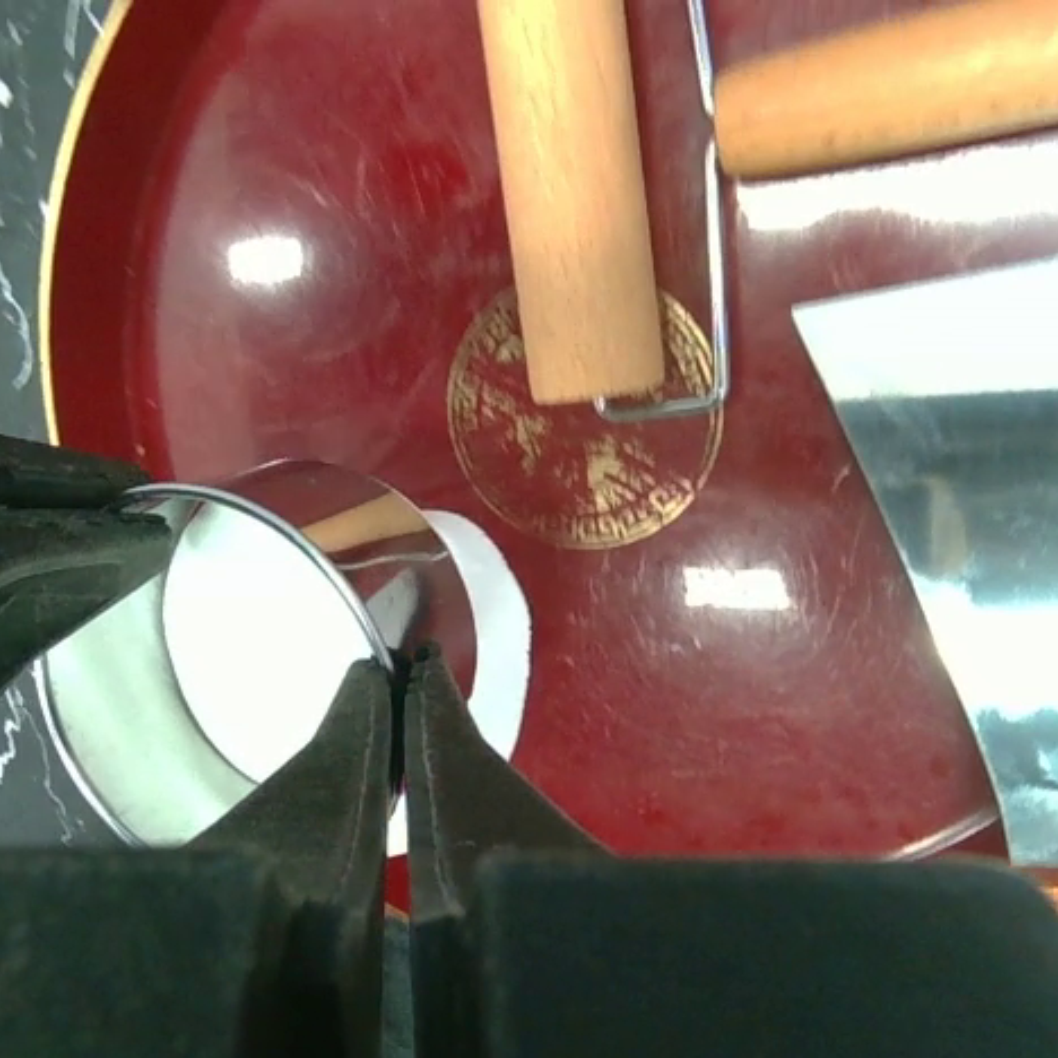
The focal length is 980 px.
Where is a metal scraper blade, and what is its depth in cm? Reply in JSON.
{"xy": [1020, 378], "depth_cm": 20.5}
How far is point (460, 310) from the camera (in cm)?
25.2
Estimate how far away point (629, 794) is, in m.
0.270
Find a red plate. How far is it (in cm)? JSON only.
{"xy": [274, 254], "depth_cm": 26.9}
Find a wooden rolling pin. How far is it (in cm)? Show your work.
Location: (593, 224)
Opposite edges: (504, 204), (643, 187)
Apparent size = √((643 - 504)² + (204 - 187)²) = 140 px
True size ≈ 3.0 cm
Depth = focal length · true size / apparent size = 980 · 3.0 / 140 = 21.0 cm
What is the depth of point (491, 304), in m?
0.249
